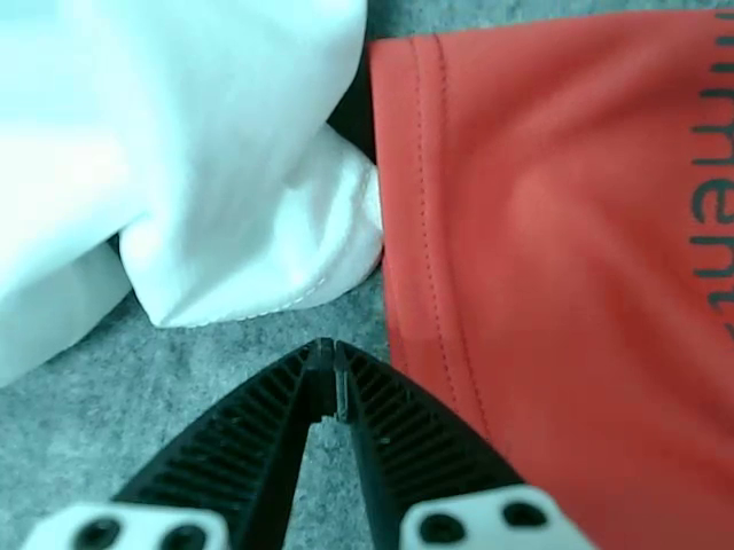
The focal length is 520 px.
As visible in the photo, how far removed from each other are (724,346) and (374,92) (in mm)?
103

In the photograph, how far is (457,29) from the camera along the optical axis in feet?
0.460

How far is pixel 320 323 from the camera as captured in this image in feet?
0.468

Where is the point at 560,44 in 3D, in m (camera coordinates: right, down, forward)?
(0.049, -0.054, 0.125)

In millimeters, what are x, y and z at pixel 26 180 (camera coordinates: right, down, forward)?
(-62, -17, 100)

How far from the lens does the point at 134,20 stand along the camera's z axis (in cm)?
8.1

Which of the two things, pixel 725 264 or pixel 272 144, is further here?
pixel 725 264

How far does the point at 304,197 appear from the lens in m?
0.114

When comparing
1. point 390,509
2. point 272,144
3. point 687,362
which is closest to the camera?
point 390,509

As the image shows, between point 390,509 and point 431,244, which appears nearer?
point 390,509

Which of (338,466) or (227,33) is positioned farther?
(338,466)

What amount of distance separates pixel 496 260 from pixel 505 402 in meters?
0.036

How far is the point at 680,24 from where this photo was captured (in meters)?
0.124

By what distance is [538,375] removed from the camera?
0.130m

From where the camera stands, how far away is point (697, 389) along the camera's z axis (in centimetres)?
12.5

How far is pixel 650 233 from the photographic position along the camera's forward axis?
0.419 feet

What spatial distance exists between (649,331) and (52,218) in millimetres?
134

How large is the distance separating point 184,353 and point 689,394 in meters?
0.129

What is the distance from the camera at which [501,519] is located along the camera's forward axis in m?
0.075

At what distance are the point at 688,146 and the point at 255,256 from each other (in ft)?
0.361

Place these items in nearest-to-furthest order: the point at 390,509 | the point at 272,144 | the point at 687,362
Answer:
the point at 390,509 → the point at 272,144 → the point at 687,362

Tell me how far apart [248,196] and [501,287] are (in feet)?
0.224

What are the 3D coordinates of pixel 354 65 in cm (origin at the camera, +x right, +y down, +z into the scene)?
(0.0, -4.5, 11.6)
